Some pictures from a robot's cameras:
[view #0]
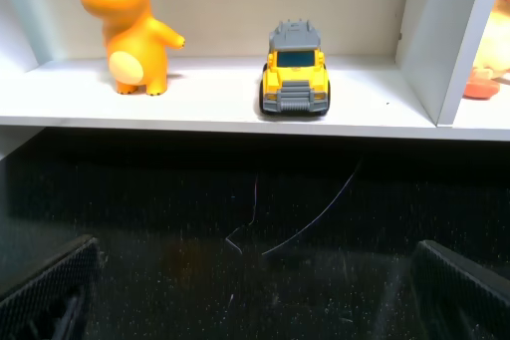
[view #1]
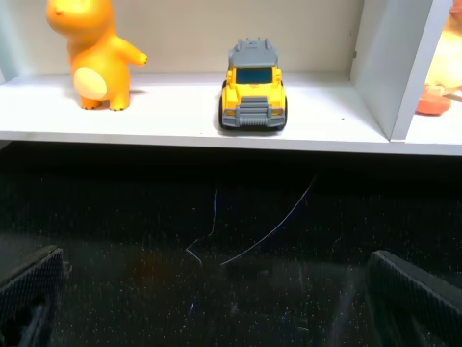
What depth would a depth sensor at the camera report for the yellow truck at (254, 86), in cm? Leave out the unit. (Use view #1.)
27.2
